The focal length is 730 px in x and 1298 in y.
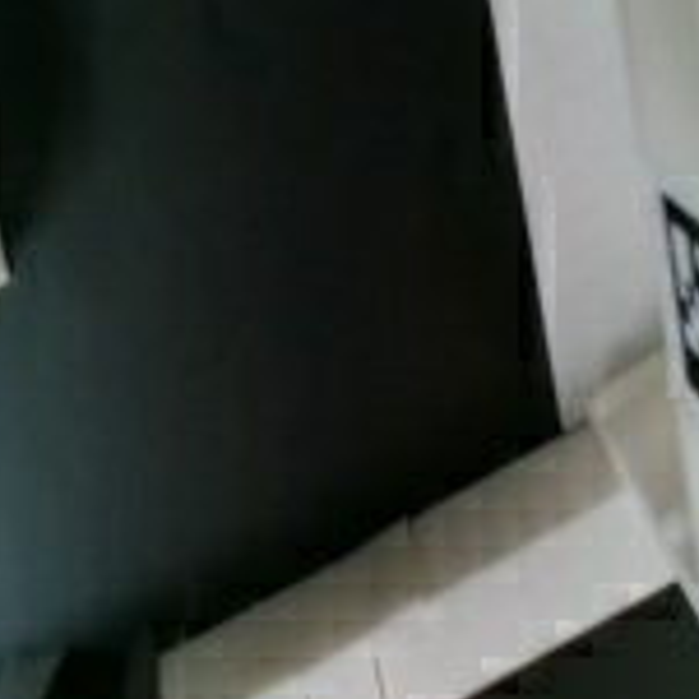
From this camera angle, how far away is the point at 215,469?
22.6 cm

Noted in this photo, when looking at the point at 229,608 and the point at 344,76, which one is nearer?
the point at 344,76

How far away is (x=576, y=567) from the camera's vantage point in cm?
20.3

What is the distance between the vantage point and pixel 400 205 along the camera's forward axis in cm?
21.5

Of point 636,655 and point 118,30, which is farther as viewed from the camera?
point 636,655

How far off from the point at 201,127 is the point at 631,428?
0.137m

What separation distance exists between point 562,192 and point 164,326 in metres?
0.120

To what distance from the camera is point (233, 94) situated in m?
0.207

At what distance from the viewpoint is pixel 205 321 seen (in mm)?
218

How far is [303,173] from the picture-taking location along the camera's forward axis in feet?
0.695

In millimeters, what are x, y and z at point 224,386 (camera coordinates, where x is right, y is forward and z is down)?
(-37, 222, 6)

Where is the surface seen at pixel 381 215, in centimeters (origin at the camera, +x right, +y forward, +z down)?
(1.0, 21.5, -2.2)

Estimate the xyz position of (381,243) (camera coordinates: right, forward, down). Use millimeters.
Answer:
(10, 216, -18)

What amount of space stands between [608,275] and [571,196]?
0.019m

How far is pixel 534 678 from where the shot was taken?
24.4cm

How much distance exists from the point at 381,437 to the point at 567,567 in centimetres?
6.0

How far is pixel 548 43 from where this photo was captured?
0.683 feet

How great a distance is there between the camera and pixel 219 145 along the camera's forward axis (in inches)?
8.24

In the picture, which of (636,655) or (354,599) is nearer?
(354,599)

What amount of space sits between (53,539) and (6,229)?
53 mm
